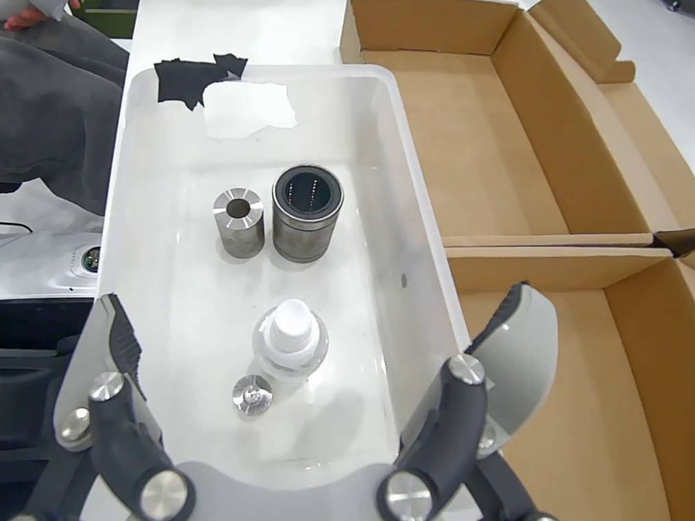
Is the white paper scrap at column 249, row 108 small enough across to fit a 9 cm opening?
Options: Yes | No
Yes
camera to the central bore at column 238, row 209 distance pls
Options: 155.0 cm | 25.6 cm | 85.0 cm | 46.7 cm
25.6 cm
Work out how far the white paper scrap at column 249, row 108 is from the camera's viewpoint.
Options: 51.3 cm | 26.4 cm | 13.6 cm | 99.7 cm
26.4 cm
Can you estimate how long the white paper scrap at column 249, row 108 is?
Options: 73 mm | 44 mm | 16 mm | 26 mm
73 mm
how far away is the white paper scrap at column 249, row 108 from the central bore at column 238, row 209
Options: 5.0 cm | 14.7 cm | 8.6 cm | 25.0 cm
8.6 cm
